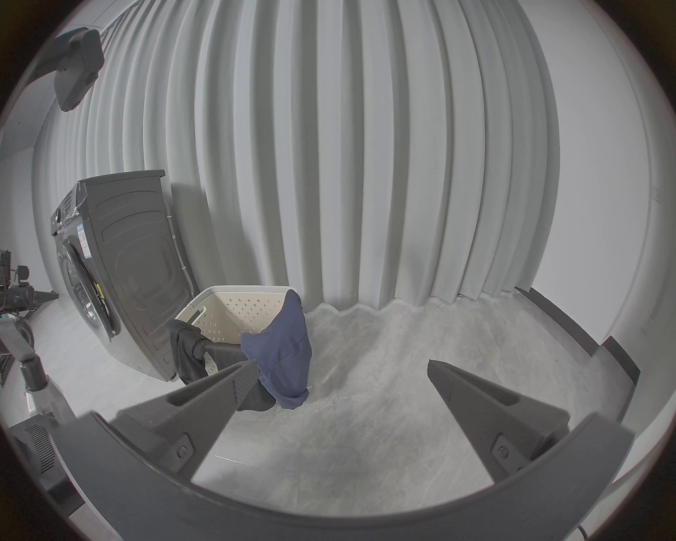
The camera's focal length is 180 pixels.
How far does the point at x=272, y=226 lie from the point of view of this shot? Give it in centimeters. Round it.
about 82 centimeters
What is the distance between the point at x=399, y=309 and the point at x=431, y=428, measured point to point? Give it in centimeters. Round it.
about 67 centimeters
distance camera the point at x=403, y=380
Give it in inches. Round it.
about 25 inches
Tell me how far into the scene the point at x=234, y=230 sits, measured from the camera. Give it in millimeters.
about 837 millimeters
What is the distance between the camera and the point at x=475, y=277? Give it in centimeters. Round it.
about 98 centimeters
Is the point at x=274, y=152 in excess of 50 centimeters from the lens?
yes
